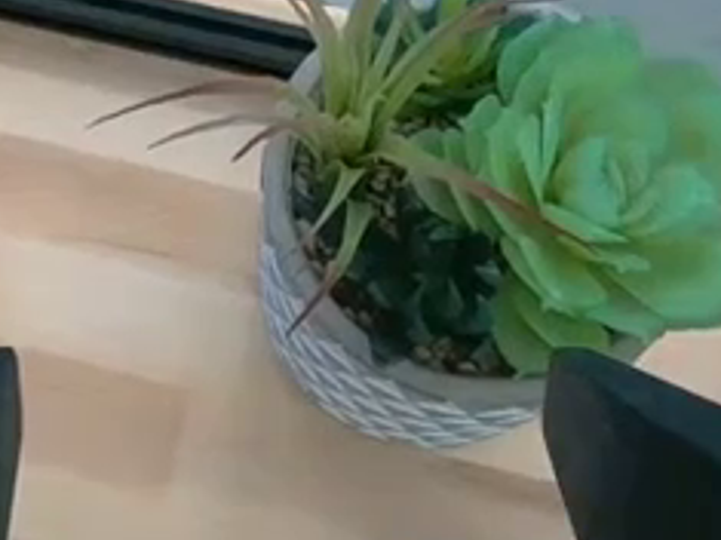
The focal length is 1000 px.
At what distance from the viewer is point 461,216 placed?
26.3 centimetres

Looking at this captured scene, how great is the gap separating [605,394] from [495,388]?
18.7 centimetres

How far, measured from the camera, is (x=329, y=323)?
287 millimetres

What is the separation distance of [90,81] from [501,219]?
0.24m

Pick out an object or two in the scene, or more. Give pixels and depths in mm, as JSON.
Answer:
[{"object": "potted plant", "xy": [470, 225], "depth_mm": 262}]

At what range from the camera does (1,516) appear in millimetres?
93

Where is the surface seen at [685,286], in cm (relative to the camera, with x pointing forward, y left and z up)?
(27.4, -8.3, -0.4)

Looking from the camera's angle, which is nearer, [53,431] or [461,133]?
[461,133]

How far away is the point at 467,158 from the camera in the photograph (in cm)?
25.9

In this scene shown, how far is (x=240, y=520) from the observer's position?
38.7cm

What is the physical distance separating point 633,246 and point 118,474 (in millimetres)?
218

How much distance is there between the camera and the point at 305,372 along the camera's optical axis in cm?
35.9

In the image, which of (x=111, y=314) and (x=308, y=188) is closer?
(x=308, y=188)

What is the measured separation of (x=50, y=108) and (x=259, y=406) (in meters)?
0.16

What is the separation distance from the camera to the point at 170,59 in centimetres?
43.4

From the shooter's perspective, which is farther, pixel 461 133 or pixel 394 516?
pixel 394 516

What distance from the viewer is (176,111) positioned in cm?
42.8

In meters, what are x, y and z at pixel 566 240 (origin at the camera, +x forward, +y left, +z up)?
(0.264, -0.051, 0.008)
